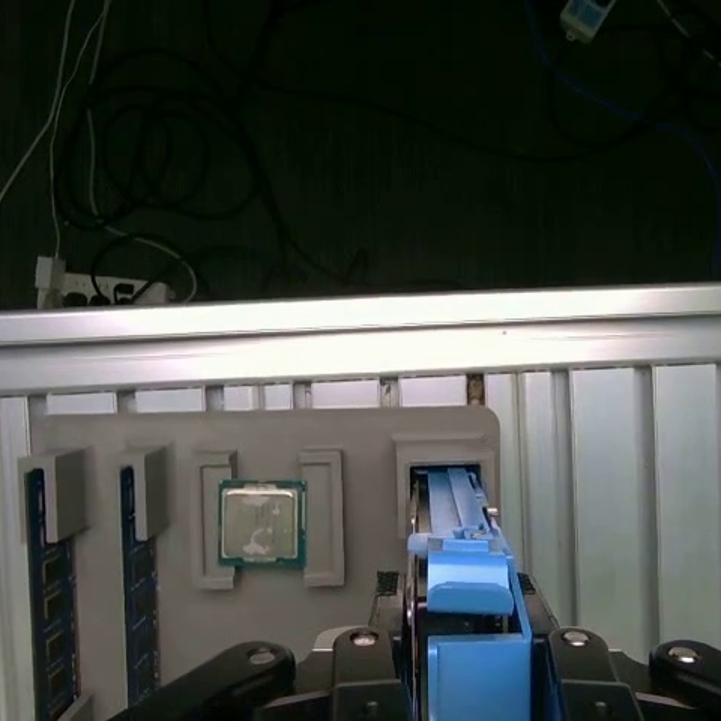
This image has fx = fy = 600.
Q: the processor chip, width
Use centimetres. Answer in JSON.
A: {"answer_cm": 3.6}
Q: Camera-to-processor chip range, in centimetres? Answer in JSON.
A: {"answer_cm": 25.3}
